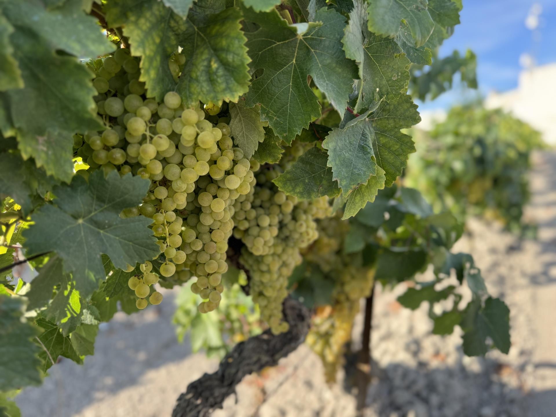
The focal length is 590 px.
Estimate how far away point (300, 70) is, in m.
0.516
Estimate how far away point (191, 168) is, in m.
0.496
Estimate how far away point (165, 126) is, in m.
0.474
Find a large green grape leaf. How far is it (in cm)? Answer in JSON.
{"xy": [50, 104], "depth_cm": 40.7}
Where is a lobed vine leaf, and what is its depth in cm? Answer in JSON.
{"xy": [296, 67], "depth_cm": 51.6}
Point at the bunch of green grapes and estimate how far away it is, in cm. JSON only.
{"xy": [172, 170], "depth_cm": 48.8}
